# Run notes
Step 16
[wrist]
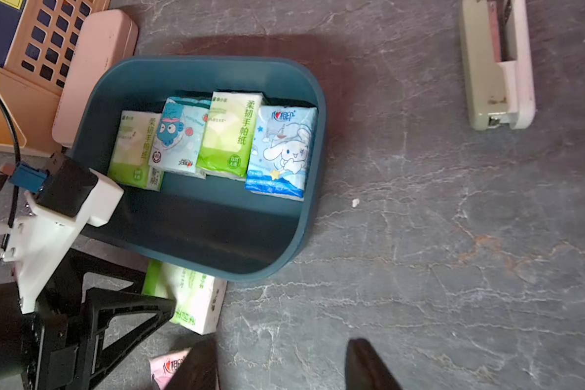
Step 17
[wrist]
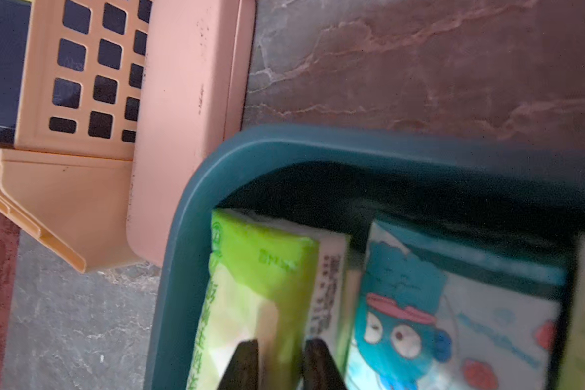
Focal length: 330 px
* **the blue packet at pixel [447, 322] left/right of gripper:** Right.
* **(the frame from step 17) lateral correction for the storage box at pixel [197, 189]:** Left.
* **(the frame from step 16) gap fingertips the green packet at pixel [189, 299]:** 21 cm.
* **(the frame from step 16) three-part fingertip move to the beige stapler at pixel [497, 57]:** 16 cm to the right, 5 cm up and 19 cm forward.
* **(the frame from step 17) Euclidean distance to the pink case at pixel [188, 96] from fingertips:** 14 cm.
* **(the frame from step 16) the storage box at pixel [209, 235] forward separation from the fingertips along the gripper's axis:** 20 cm.
